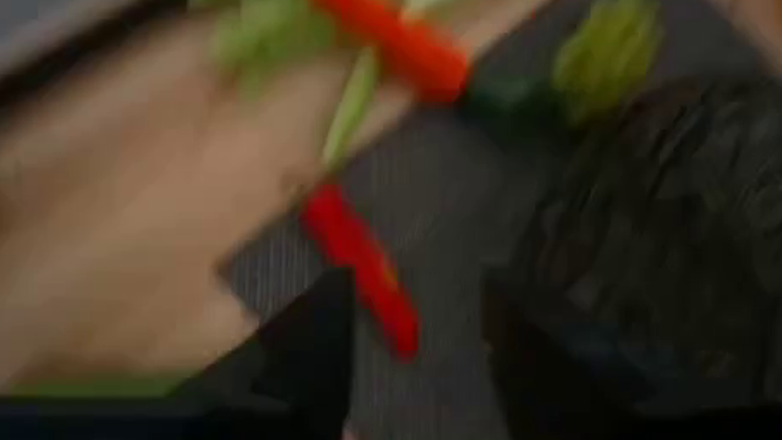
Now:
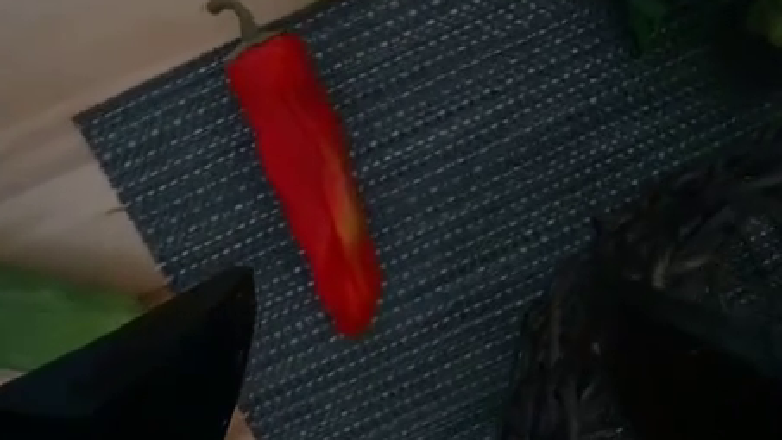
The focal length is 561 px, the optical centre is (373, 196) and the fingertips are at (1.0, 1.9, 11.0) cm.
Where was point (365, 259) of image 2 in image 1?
[406, 300]
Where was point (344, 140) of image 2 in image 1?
[375, 234]
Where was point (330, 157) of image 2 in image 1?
[372, 242]
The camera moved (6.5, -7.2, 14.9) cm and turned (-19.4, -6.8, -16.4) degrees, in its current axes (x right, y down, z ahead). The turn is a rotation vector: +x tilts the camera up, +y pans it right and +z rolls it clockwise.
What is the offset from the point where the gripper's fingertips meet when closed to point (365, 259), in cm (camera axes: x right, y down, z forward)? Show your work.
In image 1: (406, 300)
Lens distortion: small
Without the rotation = (406, 300) rotated by (19.4, 6.8, 16.4) degrees = (469, 125)
Shift in y = 125 − 259 = -134 px
Pixels from centre = 125 − 196 = -71 px
Depth = (focal length × move down − pixels from centre × move ahead) ÷ shift = (561 × (-7.2) − (-71) × 14.9) ÷ (-134) = (-4039.2 − (-1057.9)) ÷ (-134) = -2981.3 ÷ (-134) = 22.2 cm
Right of the camera = (x − centre x) × depth ÷ focal length = (365 − 373) × 22.2 ÷ 561 = -0.3 cm
Down from the camera = (y − centre y) × depth ÷ focal length = (259 − 196) × 22.2 ÷ 561 = 2.5 cm
From the fingertips = (right, down, depth) − fingertips = (-0.3, 2.5, 22.2) − (1.0, 1.9, 11.0) = (-1.3, 0.6, 11.2) cm
Is that point where the fingertips would close? no
